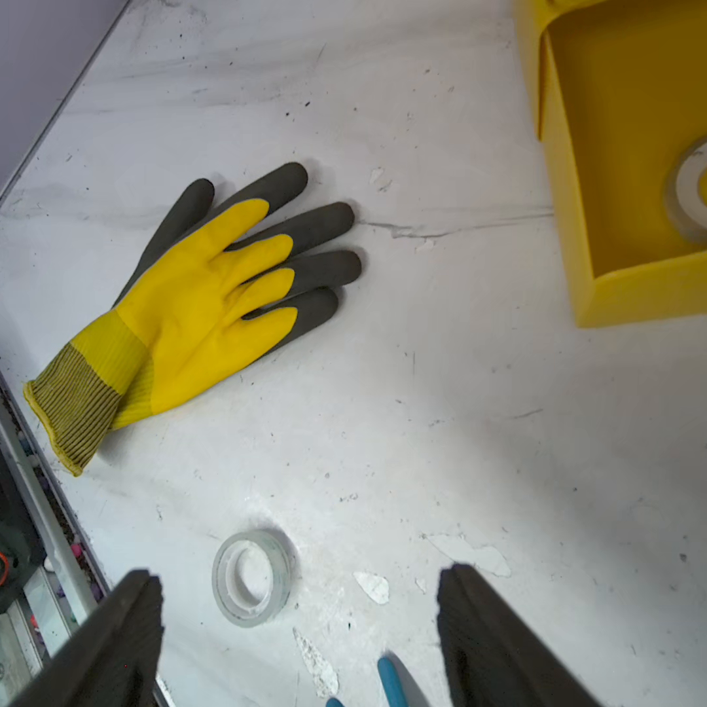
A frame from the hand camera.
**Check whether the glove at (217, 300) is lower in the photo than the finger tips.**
No.

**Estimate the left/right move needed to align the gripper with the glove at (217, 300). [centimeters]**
4.9cm left, roughly.

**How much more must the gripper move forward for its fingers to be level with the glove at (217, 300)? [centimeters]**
Close to 18.6cm.

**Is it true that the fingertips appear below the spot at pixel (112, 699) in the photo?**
No.

